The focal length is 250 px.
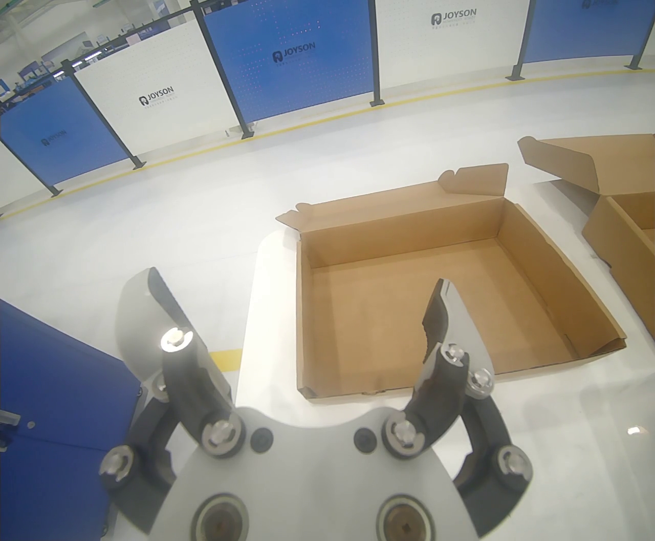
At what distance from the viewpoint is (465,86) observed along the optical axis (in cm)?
244.6

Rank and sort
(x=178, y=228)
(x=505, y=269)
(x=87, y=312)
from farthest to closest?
(x=178, y=228), (x=87, y=312), (x=505, y=269)

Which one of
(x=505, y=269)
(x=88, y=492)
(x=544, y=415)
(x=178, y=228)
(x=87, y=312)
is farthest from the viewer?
(x=178, y=228)

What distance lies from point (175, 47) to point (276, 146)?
1274mm

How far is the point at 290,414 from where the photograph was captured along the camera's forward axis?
0.29m

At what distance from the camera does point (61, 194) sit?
306.0cm

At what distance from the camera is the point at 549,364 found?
0.24 meters

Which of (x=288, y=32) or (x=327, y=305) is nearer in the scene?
(x=327, y=305)

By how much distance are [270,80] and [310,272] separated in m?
2.83

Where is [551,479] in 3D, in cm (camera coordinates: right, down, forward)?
(21.9, 19.4, 20.0)

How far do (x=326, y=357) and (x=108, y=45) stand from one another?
3520 millimetres

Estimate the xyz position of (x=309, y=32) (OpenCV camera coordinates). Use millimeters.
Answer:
(-67, -2153, 2095)

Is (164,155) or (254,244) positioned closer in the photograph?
(254,244)

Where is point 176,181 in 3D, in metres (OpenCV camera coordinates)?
(-1.450, -0.929, 2.480)

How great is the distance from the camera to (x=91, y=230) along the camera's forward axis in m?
2.23

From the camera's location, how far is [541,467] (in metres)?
0.21

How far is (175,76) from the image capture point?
7.633ft

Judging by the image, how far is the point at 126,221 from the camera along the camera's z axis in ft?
7.17

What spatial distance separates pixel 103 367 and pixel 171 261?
3.039ft

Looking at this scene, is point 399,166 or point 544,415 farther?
point 399,166

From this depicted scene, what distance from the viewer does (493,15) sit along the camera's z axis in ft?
6.40

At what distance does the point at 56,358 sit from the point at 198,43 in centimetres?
277.7

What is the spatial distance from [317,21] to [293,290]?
2760mm
